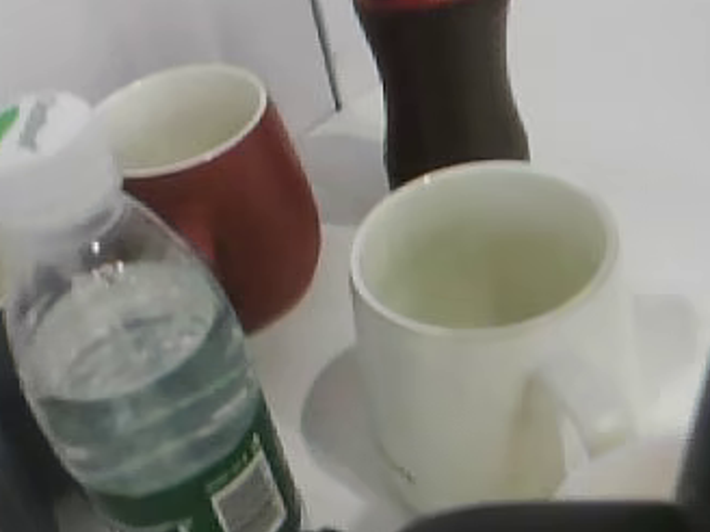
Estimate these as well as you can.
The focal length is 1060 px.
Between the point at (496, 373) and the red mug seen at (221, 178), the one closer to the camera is the point at (496, 373).
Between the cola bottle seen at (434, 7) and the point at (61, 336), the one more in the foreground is the point at (61, 336).
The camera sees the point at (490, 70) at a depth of 40.8cm.
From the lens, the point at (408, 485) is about 33.7cm away.
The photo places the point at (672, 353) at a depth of 38.2cm.
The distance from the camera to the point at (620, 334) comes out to 30.3cm.
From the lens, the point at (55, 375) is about 25.6cm away.
